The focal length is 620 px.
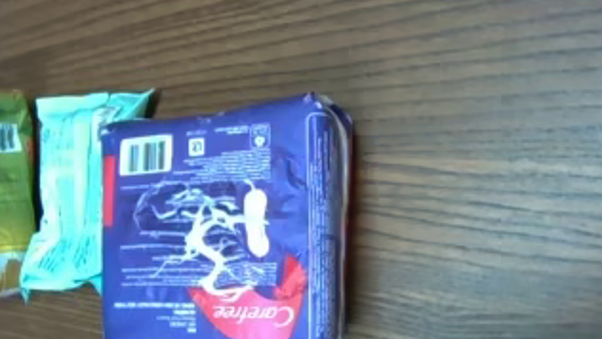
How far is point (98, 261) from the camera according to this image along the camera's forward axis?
0.35m

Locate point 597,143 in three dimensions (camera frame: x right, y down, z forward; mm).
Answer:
(137, -12, 284)

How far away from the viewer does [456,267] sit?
30.1 cm

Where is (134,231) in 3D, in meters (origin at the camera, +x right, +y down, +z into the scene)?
(-0.083, 0.031, 0.310)

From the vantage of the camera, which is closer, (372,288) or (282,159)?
(282,159)

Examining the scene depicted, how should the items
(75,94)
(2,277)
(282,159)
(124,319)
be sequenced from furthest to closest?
(75,94) → (2,277) → (124,319) → (282,159)

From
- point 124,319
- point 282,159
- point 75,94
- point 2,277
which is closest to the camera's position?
point 282,159

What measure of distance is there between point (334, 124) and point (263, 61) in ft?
0.29

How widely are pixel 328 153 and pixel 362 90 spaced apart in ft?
0.20

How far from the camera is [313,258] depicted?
0.27 metres

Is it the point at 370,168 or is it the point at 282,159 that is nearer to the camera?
the point at 282,159

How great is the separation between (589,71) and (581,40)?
0.050 feet

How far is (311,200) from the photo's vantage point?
27.7cm

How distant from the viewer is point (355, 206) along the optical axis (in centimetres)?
32.7

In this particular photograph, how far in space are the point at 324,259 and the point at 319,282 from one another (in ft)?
0.03

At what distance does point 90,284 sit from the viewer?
0.39 metres

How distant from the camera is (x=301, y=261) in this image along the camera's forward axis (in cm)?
27.2

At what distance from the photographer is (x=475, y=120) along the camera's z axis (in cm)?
30.8

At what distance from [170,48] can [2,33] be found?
0.15 m

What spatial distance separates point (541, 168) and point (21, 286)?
0.29 metres

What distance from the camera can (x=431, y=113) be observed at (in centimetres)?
31.8

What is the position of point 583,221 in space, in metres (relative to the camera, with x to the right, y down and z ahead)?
(0.131, 0.024, 0.281)
